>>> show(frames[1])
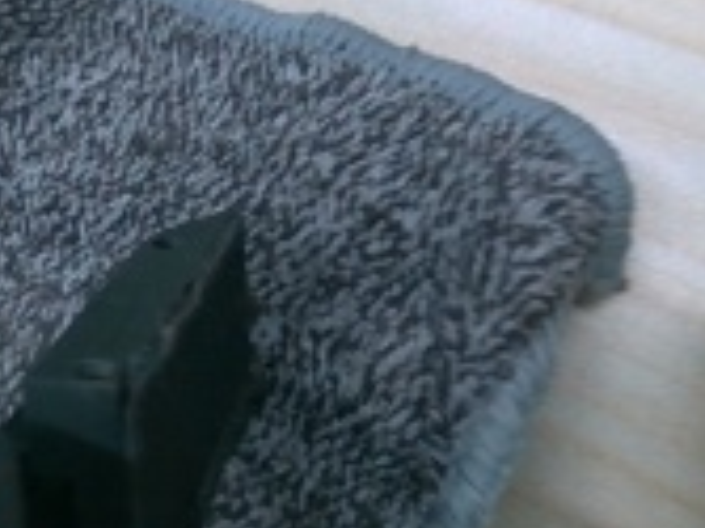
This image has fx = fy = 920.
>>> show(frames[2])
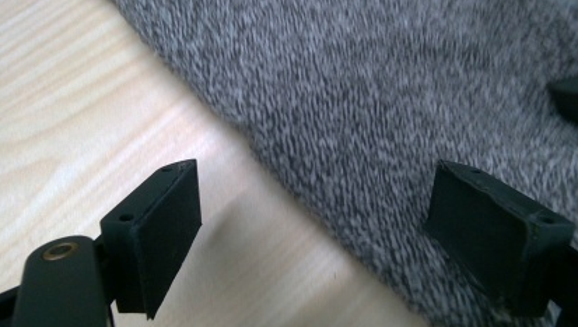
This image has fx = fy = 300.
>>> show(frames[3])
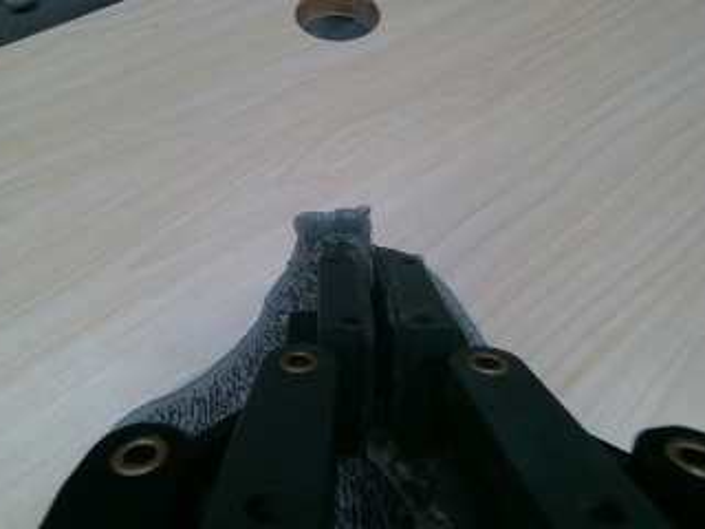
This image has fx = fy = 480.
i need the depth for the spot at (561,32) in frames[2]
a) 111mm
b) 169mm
a) 111mm
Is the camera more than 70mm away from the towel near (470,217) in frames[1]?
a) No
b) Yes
b) Yes
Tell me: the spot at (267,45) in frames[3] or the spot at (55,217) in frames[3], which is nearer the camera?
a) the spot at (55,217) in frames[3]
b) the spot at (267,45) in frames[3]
a) the spot at (55,217) in frames[3]
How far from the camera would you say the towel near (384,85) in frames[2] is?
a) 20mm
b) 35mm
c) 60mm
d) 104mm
d) 104mm
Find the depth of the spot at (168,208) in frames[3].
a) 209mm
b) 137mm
a) 209mm
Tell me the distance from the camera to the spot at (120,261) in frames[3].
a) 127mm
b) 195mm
b) 195mm
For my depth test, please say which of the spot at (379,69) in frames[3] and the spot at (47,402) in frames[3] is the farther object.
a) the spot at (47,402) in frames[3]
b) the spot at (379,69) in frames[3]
b) the spot at (379,69) in frames[3]
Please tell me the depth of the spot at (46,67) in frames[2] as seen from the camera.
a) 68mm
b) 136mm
b) 136mm
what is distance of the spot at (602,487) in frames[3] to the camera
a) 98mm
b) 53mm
b) 53mm
